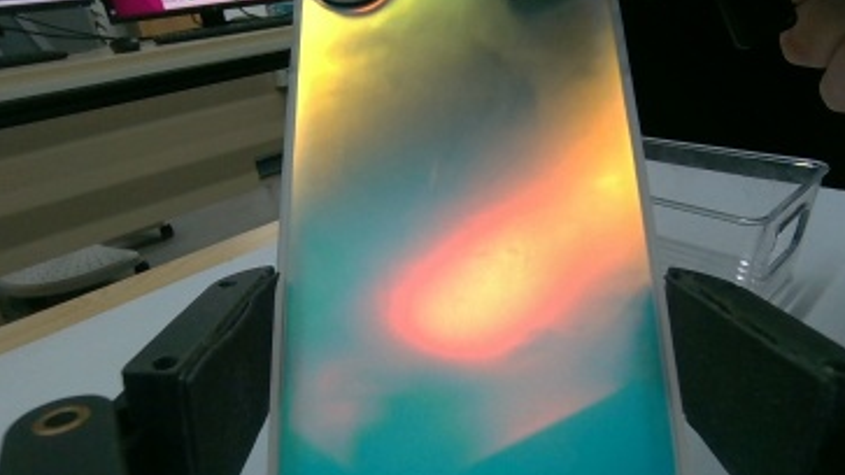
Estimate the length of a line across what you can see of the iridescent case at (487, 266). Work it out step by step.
Physical span ≈ 7.2 cm
Edges: (280, 266), (648, 266)
Span in pixels = 648 − 280 = 368 px
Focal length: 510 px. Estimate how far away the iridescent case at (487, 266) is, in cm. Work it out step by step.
Depth = focal length × physical span ÷ span in pixels = 510 × 7.2 ÷ 368 = 10.0 cm
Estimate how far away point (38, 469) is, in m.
0.06
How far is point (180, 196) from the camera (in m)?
1.38
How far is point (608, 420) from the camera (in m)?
0.09
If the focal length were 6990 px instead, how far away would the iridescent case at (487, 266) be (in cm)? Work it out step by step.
Depth = focal length × physical span ÷ span in pixels = 6990 × 7.2 ÷ 368 = 136.8 cm
